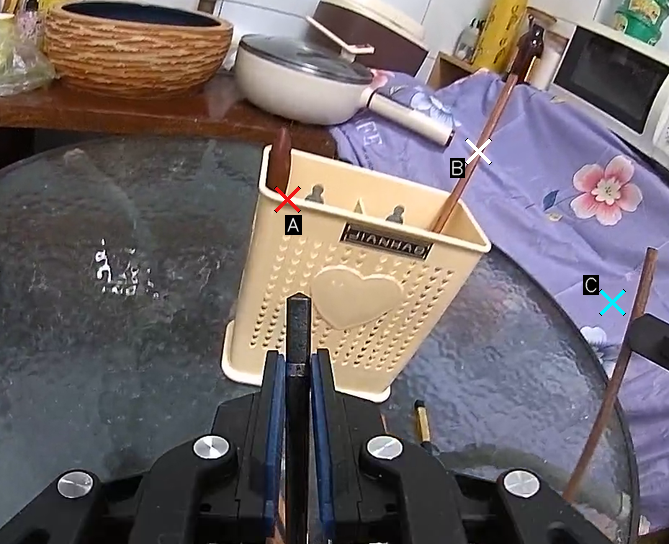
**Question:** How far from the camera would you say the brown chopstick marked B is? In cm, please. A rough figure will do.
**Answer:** 30 cm

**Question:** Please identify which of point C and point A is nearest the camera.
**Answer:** Point A

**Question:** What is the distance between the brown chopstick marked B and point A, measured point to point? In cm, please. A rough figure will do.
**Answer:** 16 cm

